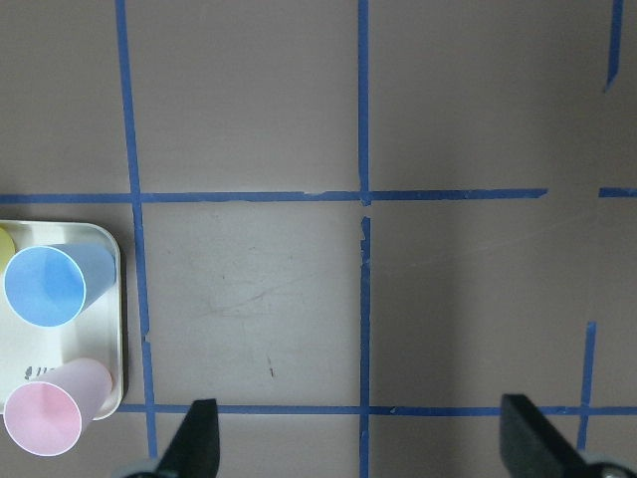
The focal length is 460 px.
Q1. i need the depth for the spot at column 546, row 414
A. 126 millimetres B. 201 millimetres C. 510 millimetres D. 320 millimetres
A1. C

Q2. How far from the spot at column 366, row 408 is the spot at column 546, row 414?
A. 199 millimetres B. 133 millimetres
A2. A

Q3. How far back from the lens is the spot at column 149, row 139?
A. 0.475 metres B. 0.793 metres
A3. A

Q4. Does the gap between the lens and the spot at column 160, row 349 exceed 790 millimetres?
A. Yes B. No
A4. B

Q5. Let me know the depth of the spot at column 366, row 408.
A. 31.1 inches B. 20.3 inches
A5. B

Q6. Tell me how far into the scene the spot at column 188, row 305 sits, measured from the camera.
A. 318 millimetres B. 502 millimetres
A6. B

